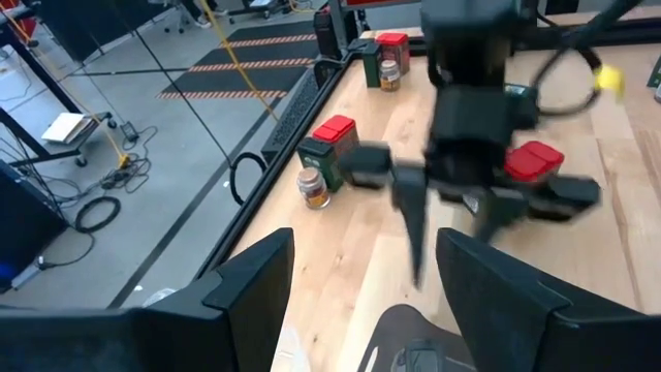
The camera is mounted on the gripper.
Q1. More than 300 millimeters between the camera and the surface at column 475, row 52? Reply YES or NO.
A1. NO

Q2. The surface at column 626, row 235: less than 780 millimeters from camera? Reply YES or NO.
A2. YES

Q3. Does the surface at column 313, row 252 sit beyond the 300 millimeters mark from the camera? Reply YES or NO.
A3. YES

